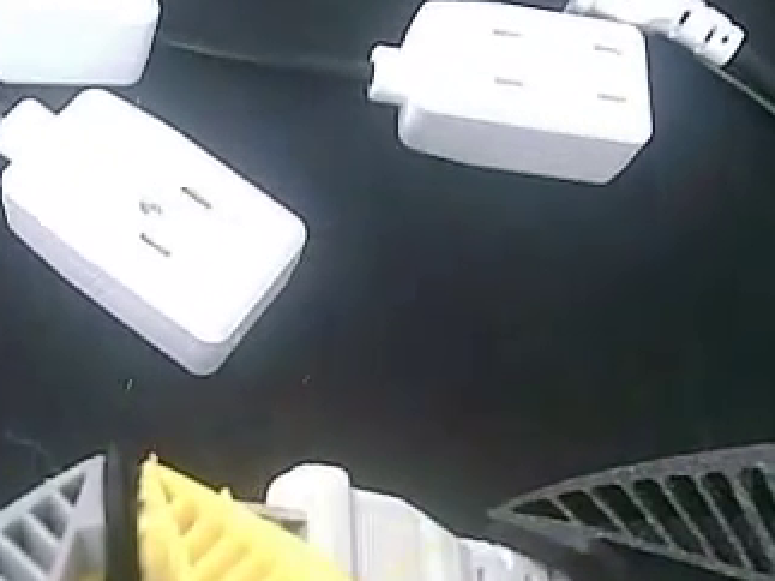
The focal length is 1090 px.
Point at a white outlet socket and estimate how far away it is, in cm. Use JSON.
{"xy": [157, 229], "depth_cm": 18.3}
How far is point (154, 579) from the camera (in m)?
0.108
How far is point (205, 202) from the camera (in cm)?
18.6
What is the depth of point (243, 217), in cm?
18.6
